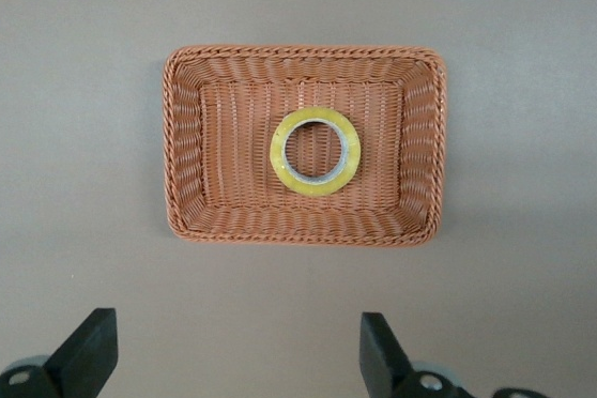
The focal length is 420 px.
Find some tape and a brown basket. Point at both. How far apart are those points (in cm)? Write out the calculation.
Tape: pixel (324, 184), depth: about 53.3 cm
Brown basket: pixel (230, 93), depth: about 56.5 cm
Gap in the image plane: about 17.4 cm
Depth gap = 56.5 - 53.3 = 3.2 cm
Total distance = sqrt(gap in the image plane^2 + depth gap^2) = sqrt(17.4^2 + 3.2^2) = 17.7 cm
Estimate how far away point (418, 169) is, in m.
0.532
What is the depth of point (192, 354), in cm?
61.7
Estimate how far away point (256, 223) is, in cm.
55.7
